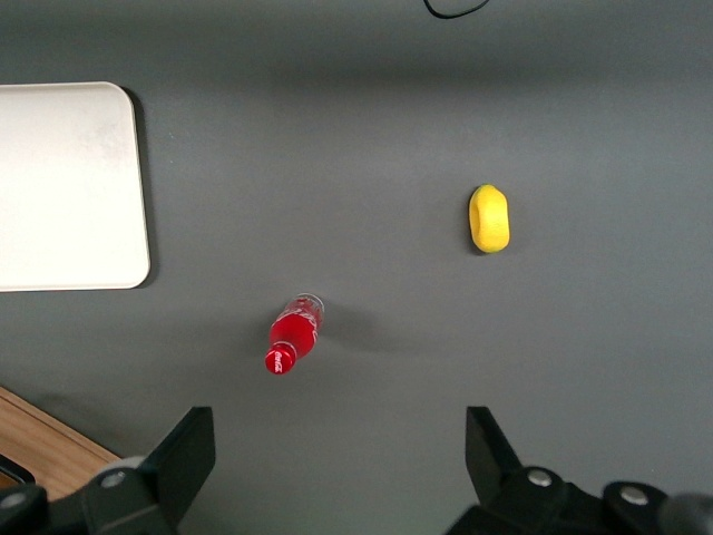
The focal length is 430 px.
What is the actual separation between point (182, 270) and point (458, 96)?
435 mm

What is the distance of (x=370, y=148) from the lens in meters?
0.561

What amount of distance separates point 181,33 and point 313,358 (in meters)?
0.460

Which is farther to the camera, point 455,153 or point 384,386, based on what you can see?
point 384,386

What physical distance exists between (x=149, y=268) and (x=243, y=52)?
1.023 ft

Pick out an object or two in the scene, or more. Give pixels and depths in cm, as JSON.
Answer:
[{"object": "cabinet", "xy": [46, 450], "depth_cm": 57.0}]

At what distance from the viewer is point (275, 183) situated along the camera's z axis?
1.868 ft

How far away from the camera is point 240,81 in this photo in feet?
1.802

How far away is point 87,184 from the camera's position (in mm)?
571

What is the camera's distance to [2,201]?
576 millimetres

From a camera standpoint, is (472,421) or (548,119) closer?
(472,421)

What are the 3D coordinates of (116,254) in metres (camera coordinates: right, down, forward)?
(-0.337, -0.018, 0.585)

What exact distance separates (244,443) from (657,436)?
0.606 meters

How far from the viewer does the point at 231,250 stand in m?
0.584

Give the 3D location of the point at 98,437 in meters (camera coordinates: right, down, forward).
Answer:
(-0.390, 0.252, 0.630)

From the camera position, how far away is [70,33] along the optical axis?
1.777ft

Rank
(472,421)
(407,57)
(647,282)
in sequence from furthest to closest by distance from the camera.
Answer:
1. (647,282)
2. (407,57)
3. (472,421)

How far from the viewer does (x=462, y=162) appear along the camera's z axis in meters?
0.563
